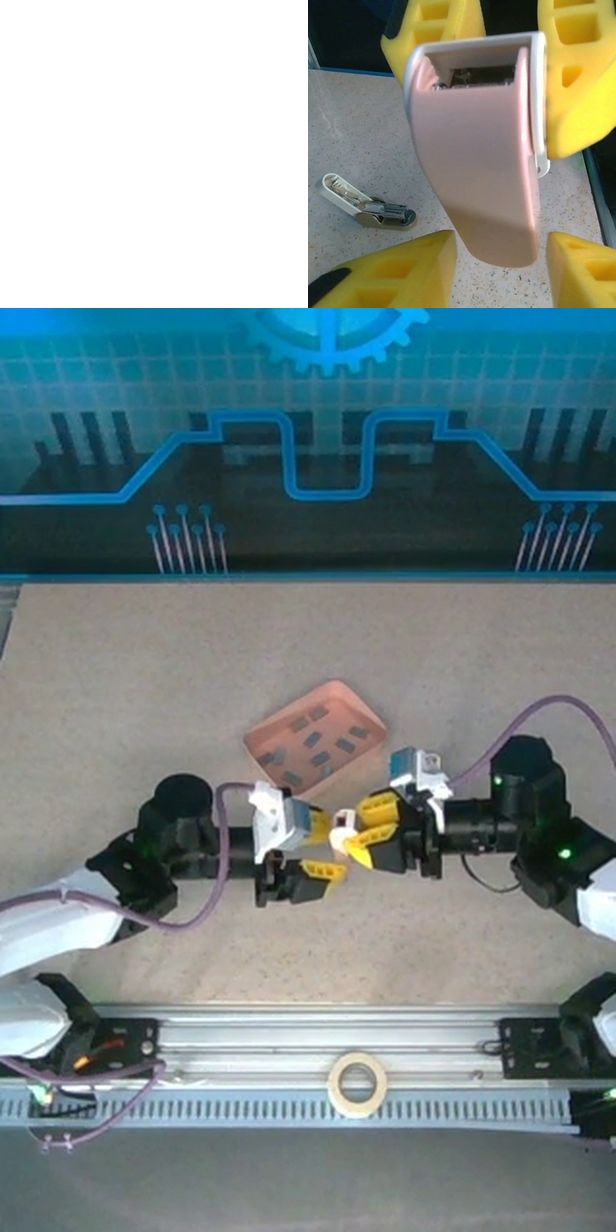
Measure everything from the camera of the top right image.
The alignment correction needed for the stapler at (479, 161) in the gripper's own frame is 5 millimetres to the left and 45 millimetres up.
Depth-wise, along the approach, the spring at (365, 205) lies in front of the fingers by 162 millimetres.
From the lens, the stapler at (479, 161) is about 58 millimetres away.
The TCP must translate sideways to align with the spring at (365, 205), by 158 millimetres to the left.
